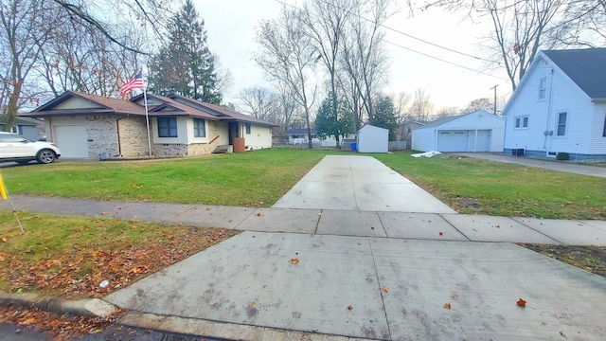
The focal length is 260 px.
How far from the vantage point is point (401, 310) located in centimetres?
247

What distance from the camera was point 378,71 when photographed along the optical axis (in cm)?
3397

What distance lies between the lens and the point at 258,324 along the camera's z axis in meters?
2.30

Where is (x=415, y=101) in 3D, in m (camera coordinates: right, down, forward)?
(24.46, -14.97, 56.34)

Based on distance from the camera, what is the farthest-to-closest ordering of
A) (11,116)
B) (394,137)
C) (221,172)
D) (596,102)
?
(394,137), (11,116), (596,102), (221,172)

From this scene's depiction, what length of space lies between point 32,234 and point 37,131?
52244 mm

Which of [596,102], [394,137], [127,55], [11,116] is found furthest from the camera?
[394,137]

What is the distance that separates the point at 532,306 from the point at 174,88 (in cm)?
3715

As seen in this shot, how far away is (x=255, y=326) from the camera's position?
2.28 meters

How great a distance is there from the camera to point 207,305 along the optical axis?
255cm

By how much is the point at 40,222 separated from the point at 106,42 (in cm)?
471

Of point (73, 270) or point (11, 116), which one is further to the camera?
point (11, 116)

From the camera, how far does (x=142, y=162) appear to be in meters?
14.4

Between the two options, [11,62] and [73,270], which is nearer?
[73,270]

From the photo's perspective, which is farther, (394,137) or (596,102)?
(394,137)

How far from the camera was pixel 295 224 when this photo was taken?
15.7 feet

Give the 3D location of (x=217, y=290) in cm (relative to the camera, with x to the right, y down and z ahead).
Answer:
(-93, 130, 279)

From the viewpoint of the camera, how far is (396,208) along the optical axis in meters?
5.76

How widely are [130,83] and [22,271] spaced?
463 inches

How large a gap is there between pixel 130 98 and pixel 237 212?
1984cm

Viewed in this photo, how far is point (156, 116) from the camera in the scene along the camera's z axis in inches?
722

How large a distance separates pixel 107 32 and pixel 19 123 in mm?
43456

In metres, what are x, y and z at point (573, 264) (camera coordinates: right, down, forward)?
(3.45, 1.20, 3.30)
